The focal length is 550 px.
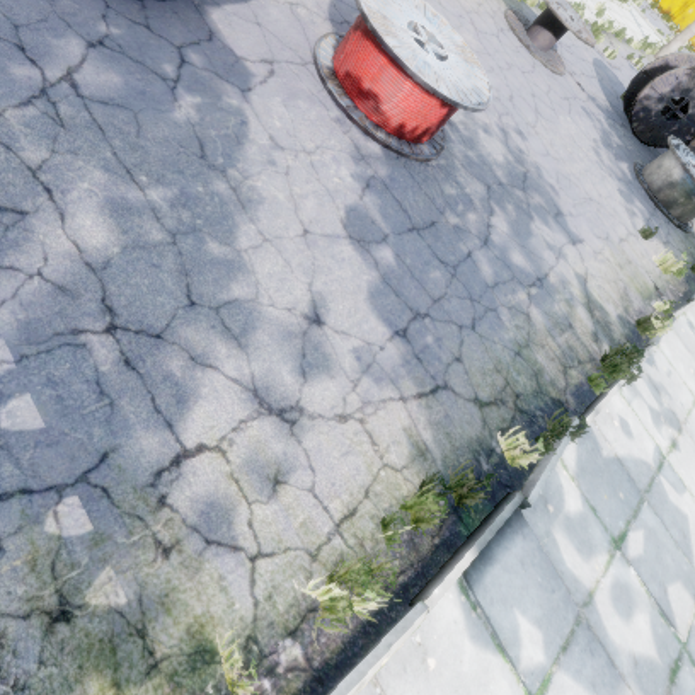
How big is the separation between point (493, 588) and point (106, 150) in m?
4.28

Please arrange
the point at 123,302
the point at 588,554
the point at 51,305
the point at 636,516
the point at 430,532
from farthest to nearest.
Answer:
the point at 636,516 > the point at 588,554 > the point at 430,532 > the point at 123,302 > the point at 51,305

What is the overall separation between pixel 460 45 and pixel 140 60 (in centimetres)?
421

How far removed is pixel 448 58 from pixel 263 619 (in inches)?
244

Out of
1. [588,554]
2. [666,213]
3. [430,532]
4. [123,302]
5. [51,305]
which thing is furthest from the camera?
[666,213]

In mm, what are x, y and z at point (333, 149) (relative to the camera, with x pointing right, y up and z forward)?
(-158, 2106, 5655)

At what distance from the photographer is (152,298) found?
357 centimetres

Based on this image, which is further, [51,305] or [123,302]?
[123,302]

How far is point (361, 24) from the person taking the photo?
596 centimetres

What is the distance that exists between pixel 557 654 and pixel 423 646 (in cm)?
133

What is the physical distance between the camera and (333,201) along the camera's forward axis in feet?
17.1

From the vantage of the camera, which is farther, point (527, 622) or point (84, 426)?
point (527, 622)

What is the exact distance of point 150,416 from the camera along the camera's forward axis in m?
3.21

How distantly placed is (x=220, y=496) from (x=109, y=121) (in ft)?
9.58

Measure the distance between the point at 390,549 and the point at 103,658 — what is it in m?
1.83

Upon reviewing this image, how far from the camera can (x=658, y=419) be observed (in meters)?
7.11

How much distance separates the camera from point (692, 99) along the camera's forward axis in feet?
43.6

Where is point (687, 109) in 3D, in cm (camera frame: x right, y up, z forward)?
(853, 600, 1359)

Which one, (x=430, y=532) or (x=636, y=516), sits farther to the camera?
(x=636, y=516)

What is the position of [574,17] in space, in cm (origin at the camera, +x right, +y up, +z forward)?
(535, 780, 1259)

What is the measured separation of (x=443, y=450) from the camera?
453cm

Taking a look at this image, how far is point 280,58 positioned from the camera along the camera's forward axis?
231 inches

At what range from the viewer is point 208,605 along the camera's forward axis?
294 centimetres
